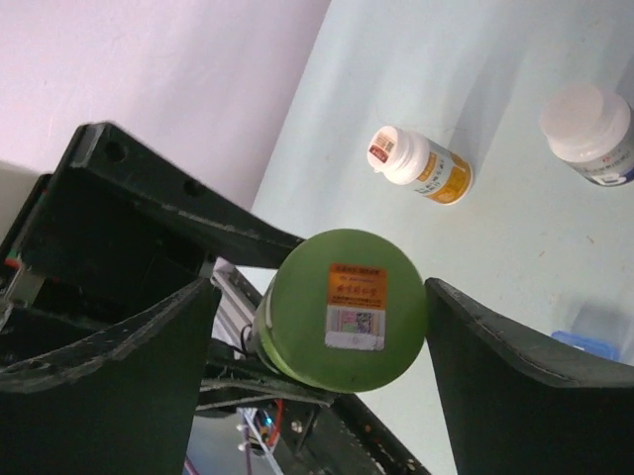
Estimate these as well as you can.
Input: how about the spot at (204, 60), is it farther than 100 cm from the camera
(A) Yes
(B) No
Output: (B)
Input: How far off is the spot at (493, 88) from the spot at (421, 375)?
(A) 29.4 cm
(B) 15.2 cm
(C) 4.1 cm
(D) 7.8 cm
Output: (A)
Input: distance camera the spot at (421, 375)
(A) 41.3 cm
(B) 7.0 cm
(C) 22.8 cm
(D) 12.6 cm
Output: (A)
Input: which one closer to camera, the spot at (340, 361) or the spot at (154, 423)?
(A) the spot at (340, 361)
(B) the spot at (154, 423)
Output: (B)
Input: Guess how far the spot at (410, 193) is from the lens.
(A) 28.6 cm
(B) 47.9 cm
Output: (B)
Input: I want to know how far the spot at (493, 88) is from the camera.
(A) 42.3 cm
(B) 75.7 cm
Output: (A)
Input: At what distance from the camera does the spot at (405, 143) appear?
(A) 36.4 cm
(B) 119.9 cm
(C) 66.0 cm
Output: (A)
